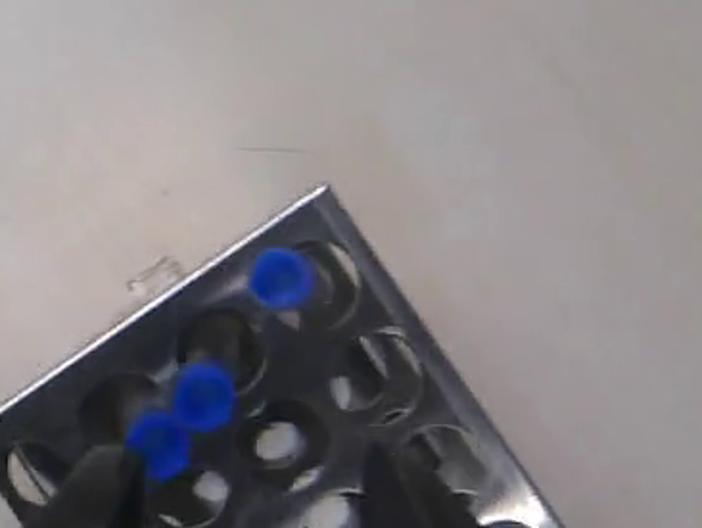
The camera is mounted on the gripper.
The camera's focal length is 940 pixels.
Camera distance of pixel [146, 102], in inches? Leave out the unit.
11.8
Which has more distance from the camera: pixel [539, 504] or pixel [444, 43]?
pixel [444, 43]
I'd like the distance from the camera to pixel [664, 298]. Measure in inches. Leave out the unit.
12.8
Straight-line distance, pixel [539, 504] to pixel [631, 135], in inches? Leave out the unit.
6.0
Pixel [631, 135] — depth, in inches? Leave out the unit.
12.9
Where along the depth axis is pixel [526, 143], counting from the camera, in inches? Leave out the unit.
12.6
